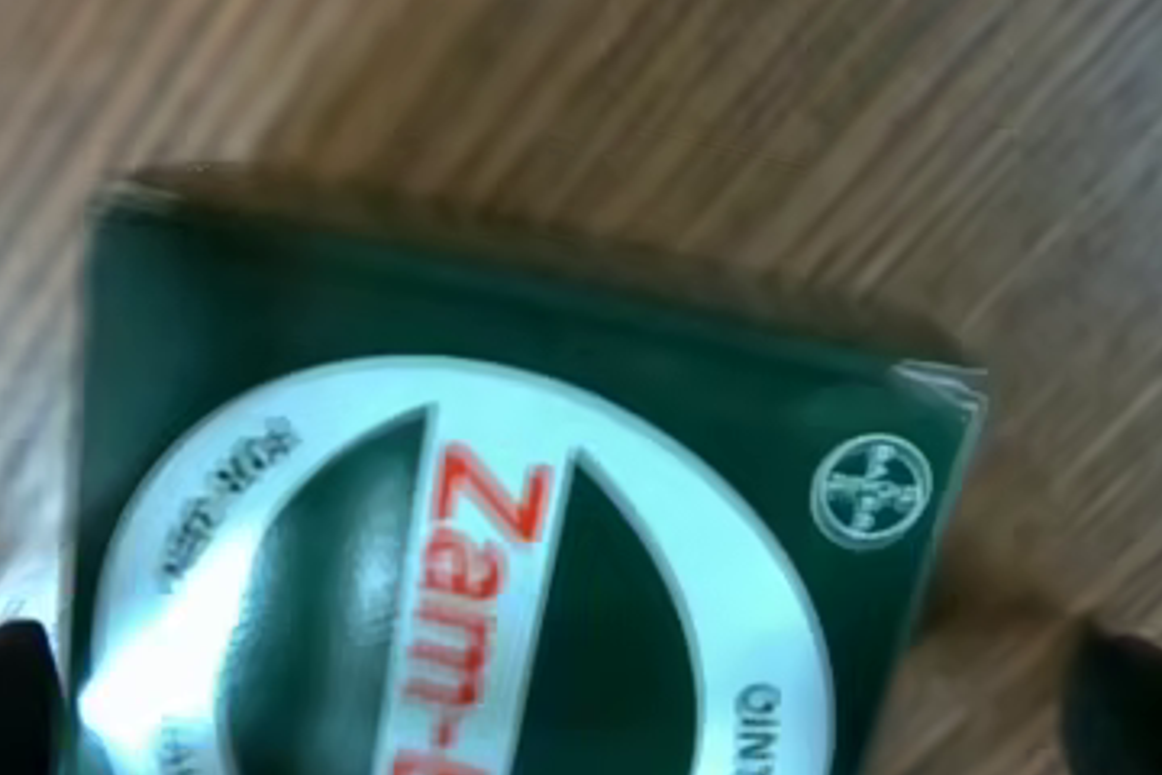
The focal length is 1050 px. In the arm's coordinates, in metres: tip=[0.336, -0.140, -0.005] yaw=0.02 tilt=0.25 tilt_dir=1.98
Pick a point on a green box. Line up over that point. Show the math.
Green box: pixel (501, 573)
Going straight down, the gripper lands at: (588, 677)
Gap right in the image: about -0.004 m
Gap up in the image: about 0.020 m
Image right, in the arm's axes = (cos(yaw), sin(yaw)) = (cos(0.02), sin(0.02)) = (1.000, 0.020)
Image up, in the arm's axes = (-sin(yaw), cos(yaw)) = (-0.020, 1.000)
Move = gap right * image right + gap up * image up = -0.004 * (1.000, 0.020) + 0.020 * (-0.020, 1.000) = (-0.004, 0.020) m
Target = tip + move = (0.336, -0.140) + (-0.004, 0.020) = (0.332, -0.120) m
Distance to move = sqrt((-0.004)^2 + 0.020^2) = 0.02040 m
Lined up before moving (within 0.02 m)? 0.02040 >= 0.02, so no
